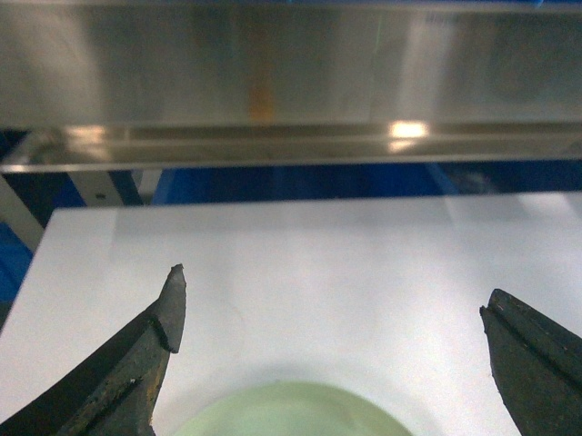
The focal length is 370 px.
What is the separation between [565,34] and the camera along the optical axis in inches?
8.11

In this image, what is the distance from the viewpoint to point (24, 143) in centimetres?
26.4

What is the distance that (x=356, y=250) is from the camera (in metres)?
0.308

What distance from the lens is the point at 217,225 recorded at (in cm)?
31.8

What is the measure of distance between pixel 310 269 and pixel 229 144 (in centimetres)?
11.5

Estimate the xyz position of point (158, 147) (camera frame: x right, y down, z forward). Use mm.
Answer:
(-95, -55, 254)

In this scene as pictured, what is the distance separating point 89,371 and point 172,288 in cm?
2.8

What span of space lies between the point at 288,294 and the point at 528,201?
25.8 centimetres

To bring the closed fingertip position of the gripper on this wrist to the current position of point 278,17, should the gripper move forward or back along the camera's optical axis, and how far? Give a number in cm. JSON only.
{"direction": "forward", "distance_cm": 8.8}

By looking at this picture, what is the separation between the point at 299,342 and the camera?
0.836ft

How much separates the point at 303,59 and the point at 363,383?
0.204m

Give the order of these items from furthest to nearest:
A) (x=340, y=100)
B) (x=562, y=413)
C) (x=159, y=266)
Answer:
(x=159, y=266) > (x=340, y=100) > (x=562, y=413)

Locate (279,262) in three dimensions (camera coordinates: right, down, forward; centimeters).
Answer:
(-1.3, 3.0, 29.6)

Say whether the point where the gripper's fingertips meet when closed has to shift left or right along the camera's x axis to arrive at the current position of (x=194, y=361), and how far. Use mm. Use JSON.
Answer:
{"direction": "left", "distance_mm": 76}

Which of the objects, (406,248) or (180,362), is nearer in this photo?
(180,362)

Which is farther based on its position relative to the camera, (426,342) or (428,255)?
(428,255)

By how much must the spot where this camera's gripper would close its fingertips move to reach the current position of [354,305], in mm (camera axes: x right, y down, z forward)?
(35, 37, 175)

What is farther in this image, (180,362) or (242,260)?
(242,260)

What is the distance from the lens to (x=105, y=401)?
0.067m

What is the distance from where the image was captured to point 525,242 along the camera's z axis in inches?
12.70

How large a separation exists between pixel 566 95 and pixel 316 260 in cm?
20.5

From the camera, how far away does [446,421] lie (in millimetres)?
227

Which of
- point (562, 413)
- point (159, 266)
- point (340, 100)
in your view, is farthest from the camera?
point (159, 266)

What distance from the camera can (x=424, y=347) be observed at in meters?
0.257

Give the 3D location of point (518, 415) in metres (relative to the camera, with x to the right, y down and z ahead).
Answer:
(0.053, 0.046, 0.087)

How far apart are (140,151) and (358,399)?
0.704ft

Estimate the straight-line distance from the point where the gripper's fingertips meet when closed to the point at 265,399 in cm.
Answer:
14.9
